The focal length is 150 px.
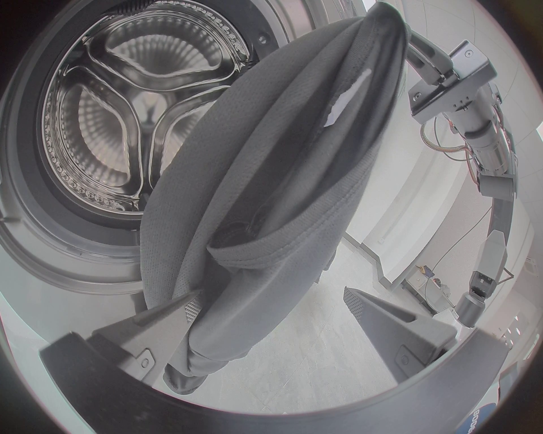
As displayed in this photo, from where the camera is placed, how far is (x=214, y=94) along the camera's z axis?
1.005ft

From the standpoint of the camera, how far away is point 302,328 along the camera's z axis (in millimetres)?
504

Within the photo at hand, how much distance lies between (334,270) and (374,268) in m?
1.141

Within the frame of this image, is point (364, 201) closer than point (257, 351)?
No

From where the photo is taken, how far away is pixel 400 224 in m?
1.922

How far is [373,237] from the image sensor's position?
2202 mm

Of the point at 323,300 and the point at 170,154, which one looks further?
the point at 323,300

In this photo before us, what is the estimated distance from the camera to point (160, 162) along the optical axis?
0.327m

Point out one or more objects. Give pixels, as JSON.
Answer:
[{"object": "hanging garment", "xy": [254, 197]}]

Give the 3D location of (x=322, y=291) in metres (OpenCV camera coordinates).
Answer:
(0.300, 0.441, 0.782)

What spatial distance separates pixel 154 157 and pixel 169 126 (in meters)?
0.090

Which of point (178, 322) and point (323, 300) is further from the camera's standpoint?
point (323, 300)

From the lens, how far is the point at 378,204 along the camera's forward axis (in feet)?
6.204

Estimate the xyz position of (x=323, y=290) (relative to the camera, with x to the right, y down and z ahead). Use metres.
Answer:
(0.311, 0.440, 0.801)

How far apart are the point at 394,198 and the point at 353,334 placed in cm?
202.3

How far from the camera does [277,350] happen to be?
0.382 metres

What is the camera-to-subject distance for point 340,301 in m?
0.780

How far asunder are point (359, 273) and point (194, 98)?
1736 millimetres
